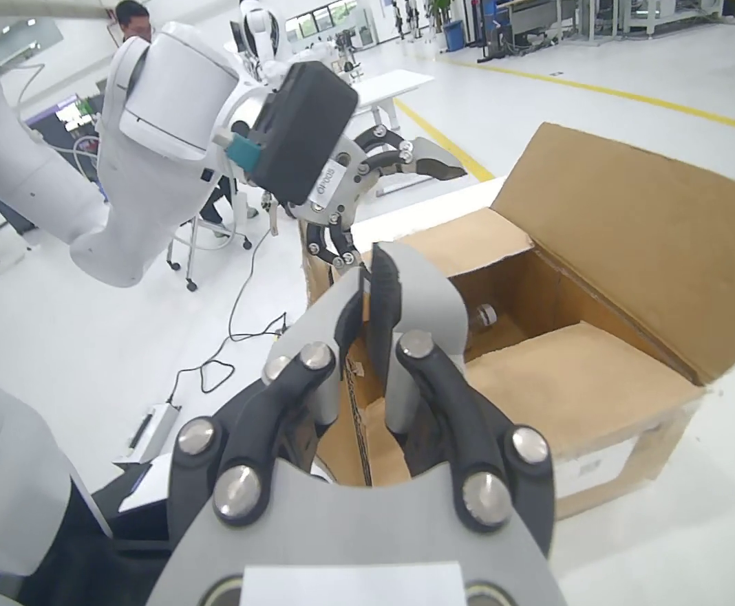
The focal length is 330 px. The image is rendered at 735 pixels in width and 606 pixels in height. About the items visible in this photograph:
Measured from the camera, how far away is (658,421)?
8.22 inches

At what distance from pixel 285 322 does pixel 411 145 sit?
56.64 inches

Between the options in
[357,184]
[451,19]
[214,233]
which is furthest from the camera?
[451,19]

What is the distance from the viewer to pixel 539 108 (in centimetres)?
248.5

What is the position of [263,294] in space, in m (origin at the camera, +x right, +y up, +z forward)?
(-0.578, 0.045, 1.819)

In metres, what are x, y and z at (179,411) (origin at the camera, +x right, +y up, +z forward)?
(-0.769, -0.441, 1.378)

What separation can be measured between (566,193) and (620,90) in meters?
3.030

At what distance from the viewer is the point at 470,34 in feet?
15.969

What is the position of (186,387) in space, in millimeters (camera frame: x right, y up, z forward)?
(-794, -368, 1472)

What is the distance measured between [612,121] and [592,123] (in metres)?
0.126

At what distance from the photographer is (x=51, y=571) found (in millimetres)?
583

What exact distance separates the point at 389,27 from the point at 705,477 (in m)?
7.318

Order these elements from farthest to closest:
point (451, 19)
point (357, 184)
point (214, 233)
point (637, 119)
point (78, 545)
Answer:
1. point (451, 19)
2. point (214, 233)
3. point (637, 119)
4. point (78, 545)
5. point (357, 184)

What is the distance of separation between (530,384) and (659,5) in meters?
5.209

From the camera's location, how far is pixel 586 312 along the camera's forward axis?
12.63 inches

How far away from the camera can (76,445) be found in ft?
4.591

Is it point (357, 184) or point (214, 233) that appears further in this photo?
point (214, 233)

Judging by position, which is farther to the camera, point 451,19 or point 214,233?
point 451,19

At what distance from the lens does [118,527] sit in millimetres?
733

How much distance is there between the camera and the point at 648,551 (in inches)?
10.73

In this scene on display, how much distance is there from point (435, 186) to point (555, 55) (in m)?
3.015

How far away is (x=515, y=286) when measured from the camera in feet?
1.431

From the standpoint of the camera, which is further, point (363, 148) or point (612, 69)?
point (612, 69)
